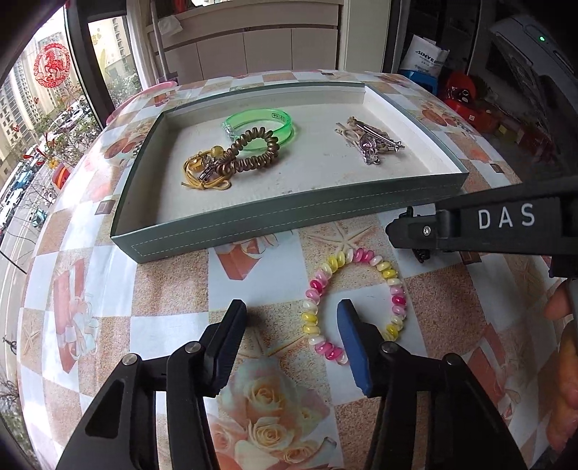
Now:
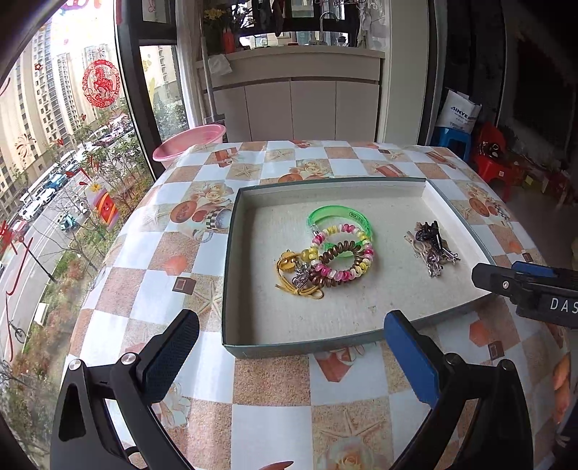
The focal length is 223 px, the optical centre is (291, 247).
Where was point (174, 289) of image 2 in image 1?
[96, 213]
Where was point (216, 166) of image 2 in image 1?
[152, 107]
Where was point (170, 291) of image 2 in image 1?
[92, 216]
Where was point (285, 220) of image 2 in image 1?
[205, 132]
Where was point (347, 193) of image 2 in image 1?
[274, 100]
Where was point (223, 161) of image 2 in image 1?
[160, 101]
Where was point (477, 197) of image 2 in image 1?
[432, 110]
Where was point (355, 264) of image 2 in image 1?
[268, 150]
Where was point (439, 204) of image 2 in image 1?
[380, 105]
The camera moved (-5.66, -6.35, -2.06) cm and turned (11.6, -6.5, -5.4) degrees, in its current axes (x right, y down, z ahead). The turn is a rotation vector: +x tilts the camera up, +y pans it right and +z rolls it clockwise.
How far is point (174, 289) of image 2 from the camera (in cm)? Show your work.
Same point in image 1: (96, 213)
Lens distortion: too large to triangulate
Estimated depth ≈ 21.5 cm
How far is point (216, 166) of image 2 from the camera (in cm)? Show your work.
Same point in image 1: (152, 107)
Lens distortion: too large to triangulate
Estimated depth ≈ 40.5 cm
